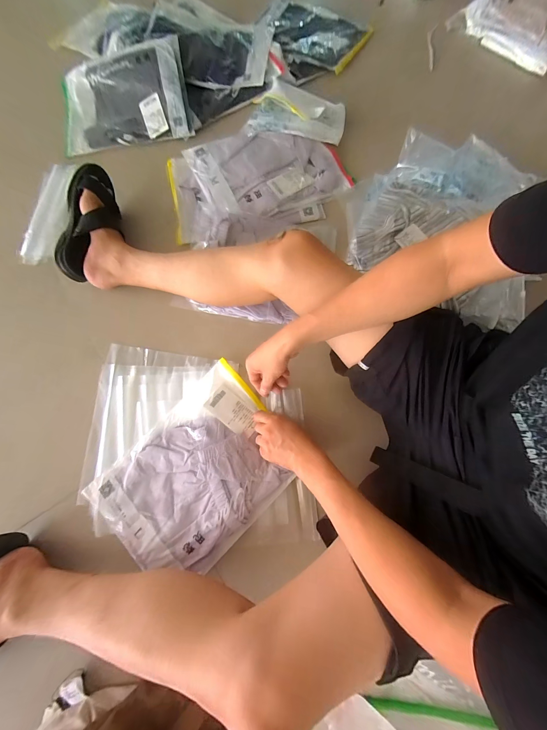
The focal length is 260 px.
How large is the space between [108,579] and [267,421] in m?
0.383

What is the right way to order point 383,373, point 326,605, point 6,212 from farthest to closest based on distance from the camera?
point 6,212, point 383,373, point 326,605

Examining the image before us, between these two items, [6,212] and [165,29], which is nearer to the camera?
[165,29]

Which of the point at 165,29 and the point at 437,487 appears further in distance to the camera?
the point at 165,29

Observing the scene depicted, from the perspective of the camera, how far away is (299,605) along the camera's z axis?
0.359m

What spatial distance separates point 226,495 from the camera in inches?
20.67

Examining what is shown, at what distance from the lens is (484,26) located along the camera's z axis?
0.859 m

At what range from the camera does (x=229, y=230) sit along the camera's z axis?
0.660 metres

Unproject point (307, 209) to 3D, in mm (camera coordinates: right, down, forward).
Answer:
(92, -419, 712)

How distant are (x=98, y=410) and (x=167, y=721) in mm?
564

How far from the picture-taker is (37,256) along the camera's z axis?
701 mm

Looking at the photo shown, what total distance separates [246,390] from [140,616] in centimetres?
40.3

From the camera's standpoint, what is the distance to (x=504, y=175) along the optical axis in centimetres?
65.2

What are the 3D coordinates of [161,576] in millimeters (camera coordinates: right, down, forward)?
(-193, 363, 454)

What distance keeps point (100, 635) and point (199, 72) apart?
53.12 inches

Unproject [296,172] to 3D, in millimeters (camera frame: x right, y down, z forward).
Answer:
(62, -516, 708)

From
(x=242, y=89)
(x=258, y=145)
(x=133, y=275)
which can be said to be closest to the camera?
(x=133, y=275)

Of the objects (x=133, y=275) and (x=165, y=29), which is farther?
(x=165, y=29)

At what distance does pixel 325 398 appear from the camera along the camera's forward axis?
23.14 inches

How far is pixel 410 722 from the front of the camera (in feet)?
1.423

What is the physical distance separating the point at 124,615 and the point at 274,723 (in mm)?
258

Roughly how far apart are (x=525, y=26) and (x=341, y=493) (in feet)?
4.905

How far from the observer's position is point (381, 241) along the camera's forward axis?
608 millimetres
